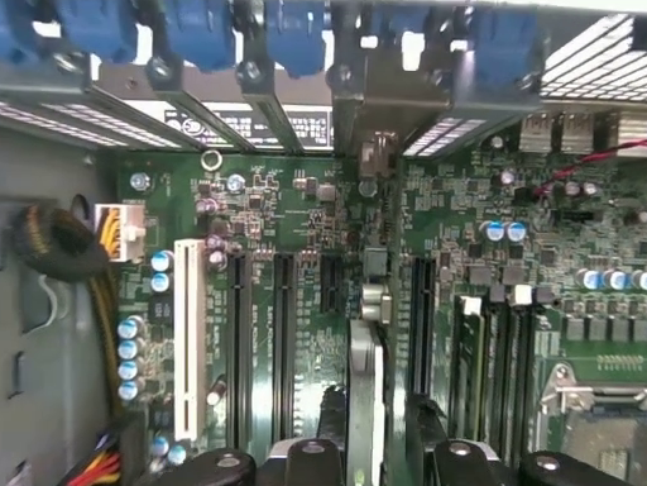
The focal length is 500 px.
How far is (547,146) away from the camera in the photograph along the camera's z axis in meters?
0.202

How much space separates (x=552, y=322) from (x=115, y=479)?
0.658ft

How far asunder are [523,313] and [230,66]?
17.0 cm

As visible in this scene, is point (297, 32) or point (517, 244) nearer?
point (297, 32)

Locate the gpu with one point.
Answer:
(368, 390)

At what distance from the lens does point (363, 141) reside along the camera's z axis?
0.581ft

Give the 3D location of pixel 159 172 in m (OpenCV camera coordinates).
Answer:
(-0.071, -0.031, 0.223)

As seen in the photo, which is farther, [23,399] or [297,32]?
[23,399]

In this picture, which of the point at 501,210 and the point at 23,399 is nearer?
the point at 23,399

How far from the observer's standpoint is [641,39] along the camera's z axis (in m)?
0.092

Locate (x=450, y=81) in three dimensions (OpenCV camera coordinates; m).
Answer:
(0.029, -0.036, 0.111)

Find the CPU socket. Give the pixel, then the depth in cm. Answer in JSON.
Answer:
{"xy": [614, 428], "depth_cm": 22.2}

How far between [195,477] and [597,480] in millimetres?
75

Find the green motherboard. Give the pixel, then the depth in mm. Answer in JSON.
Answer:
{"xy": [306, 210], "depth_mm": 222}

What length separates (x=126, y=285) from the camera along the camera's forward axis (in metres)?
0.225

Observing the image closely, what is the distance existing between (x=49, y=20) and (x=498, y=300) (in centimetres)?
18.0

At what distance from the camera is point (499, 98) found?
11.0cm

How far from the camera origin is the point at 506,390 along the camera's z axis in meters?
0.222

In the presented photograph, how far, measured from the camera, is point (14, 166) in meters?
0.167

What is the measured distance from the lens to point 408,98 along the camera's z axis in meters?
0.114
